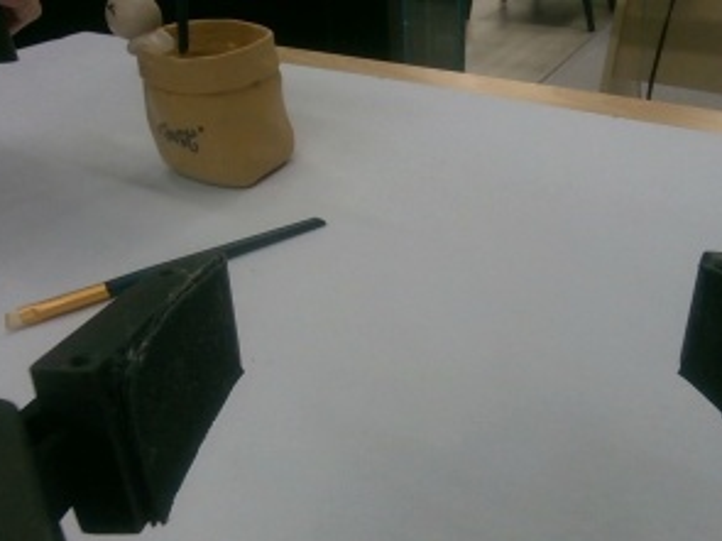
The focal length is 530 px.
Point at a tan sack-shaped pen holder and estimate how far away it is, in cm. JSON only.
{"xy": [216, 111], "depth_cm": 28.9}
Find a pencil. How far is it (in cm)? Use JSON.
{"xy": [55, 307], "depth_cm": 23.4}
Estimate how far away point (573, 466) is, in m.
0.173
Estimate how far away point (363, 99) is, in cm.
43.1
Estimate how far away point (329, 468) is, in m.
0.175
